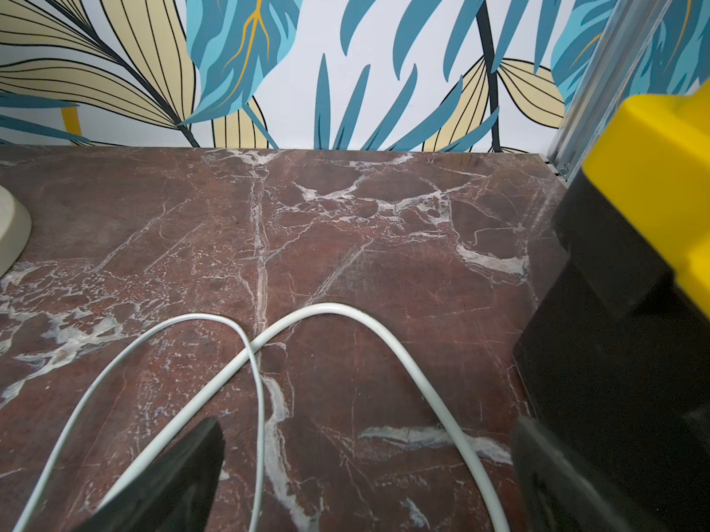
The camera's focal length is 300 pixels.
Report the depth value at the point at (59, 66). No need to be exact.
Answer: 0.37 m
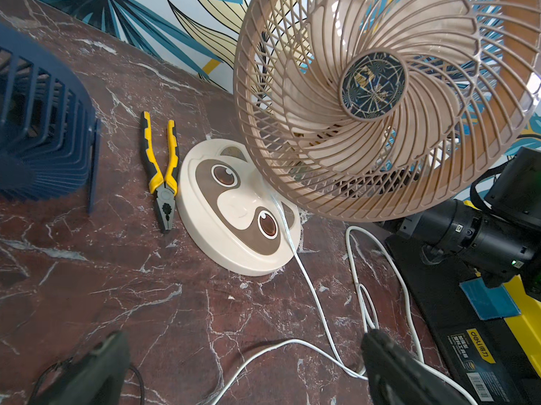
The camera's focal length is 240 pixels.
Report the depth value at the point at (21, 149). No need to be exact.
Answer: 0.14 m
